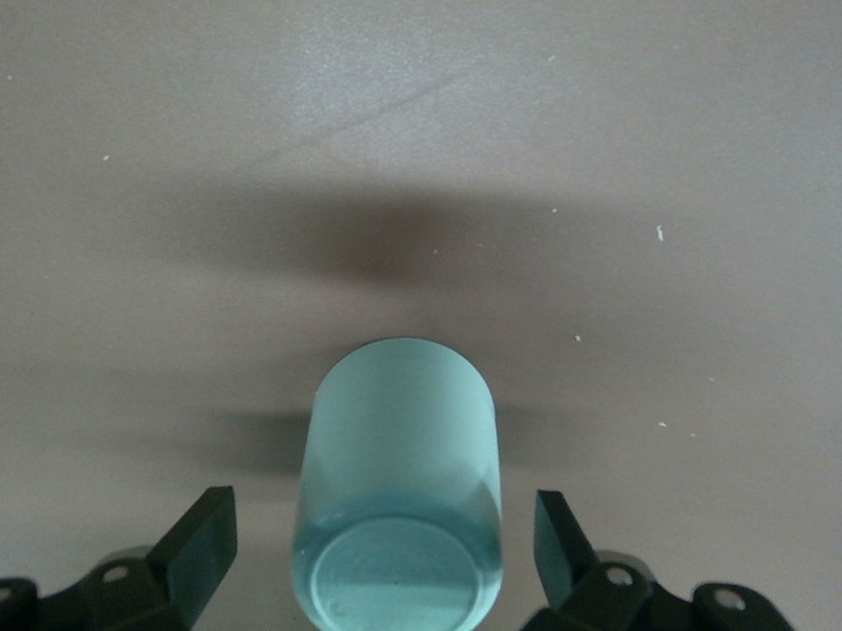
**What lateral offset separates the mint cup at (396, 546) from the gripper's fingertips? I need it in cm.**
0.4 cm to the right

